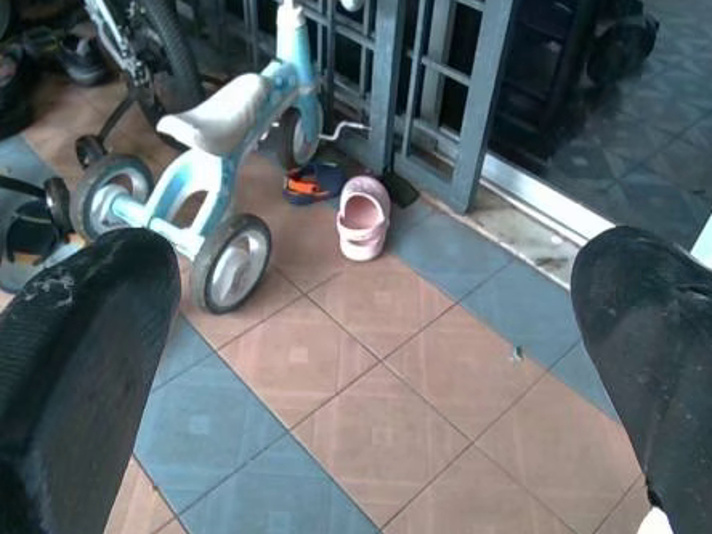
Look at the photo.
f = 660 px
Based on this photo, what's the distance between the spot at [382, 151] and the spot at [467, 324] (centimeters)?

40.4

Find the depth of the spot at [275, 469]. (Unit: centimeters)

95.6

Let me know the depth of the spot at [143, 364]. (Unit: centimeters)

8.8

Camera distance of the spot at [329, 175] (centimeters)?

133.5

